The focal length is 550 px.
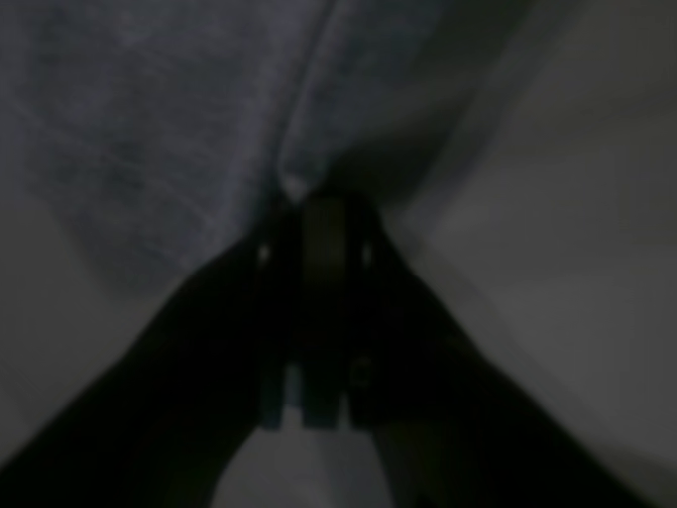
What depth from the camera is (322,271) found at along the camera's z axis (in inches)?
3.55

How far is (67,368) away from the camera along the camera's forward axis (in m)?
0.16

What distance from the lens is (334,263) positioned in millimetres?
90

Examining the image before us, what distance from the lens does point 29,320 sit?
16.4 cm

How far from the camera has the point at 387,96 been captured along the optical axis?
94 millimetres

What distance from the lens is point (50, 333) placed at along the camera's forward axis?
0.16m

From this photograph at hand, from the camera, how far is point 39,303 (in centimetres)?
15.9

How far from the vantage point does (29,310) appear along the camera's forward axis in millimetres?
162

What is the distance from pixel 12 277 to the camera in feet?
0.53
